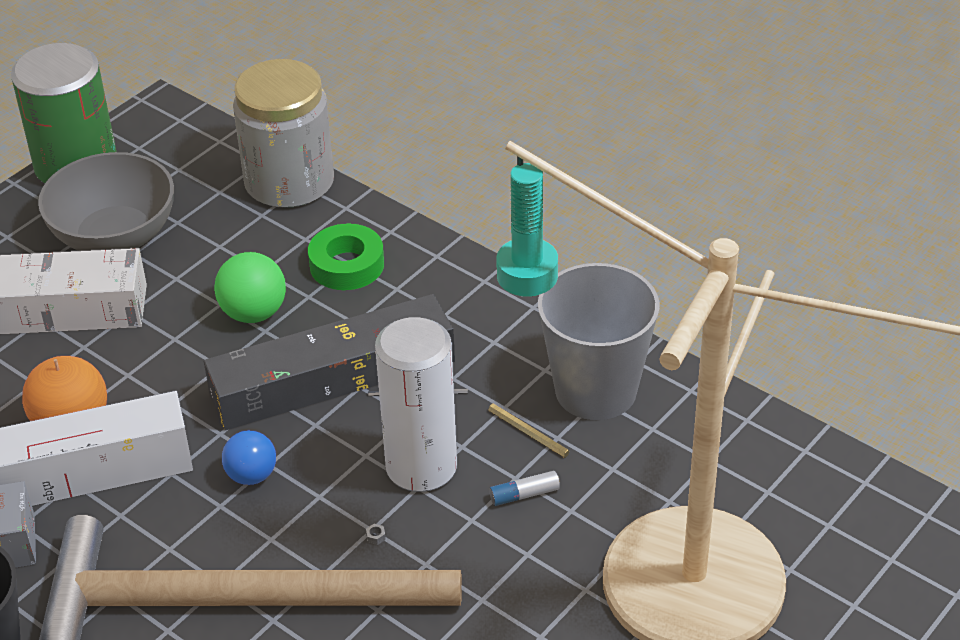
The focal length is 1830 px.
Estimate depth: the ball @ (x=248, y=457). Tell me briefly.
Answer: Looks like 1.33 m.
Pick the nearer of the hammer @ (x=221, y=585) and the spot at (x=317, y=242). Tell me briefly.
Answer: Looks like the hammer @ (x=221, y=585).
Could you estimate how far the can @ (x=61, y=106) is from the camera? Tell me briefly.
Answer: 1.55 m or so.
